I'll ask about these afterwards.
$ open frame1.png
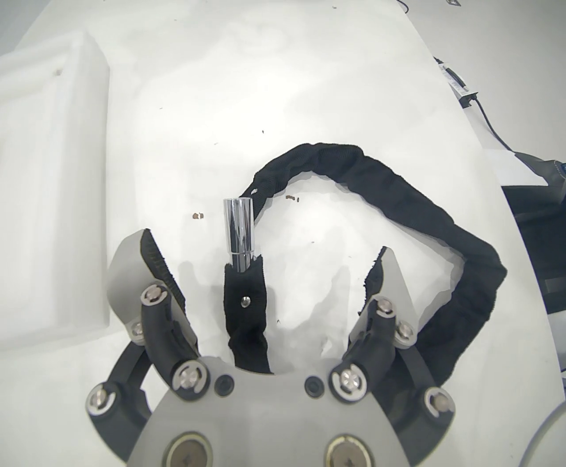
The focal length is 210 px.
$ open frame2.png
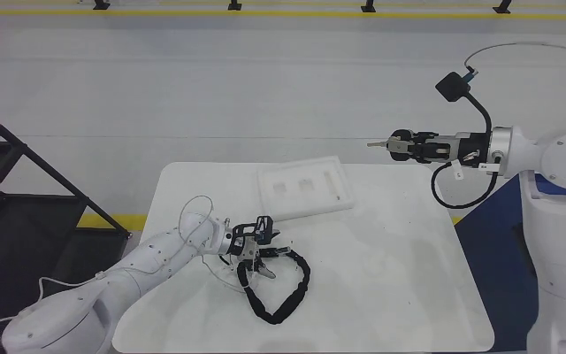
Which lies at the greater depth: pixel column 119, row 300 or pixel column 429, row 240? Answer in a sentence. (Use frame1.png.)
Pixel column 429, row 240 is more distant.
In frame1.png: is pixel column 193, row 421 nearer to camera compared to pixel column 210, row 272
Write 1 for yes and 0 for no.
1
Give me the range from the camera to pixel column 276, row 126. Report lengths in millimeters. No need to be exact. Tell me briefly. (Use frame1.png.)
Somewhere near 208 mm.
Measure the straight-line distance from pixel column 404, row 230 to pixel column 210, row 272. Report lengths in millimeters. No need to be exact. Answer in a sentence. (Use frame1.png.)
That's roughly 162 mm.
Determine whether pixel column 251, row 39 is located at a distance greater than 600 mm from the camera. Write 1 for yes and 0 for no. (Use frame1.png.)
0
